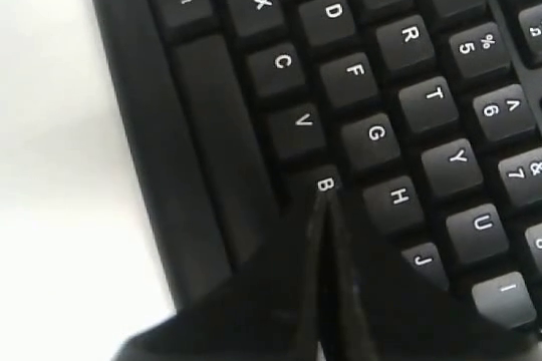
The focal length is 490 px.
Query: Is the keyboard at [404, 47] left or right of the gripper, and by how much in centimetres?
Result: right by 2.3 cm
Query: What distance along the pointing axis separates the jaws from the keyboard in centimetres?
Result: 3.7 cm
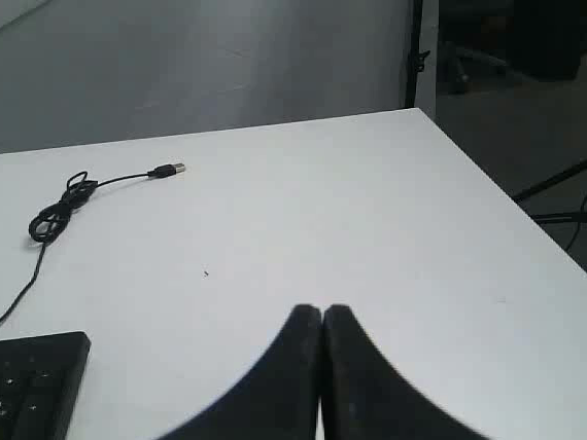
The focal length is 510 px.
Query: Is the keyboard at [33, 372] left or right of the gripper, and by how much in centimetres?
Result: left by 16.7 cm
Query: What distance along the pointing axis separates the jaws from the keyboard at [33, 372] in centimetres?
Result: 15.5 cm
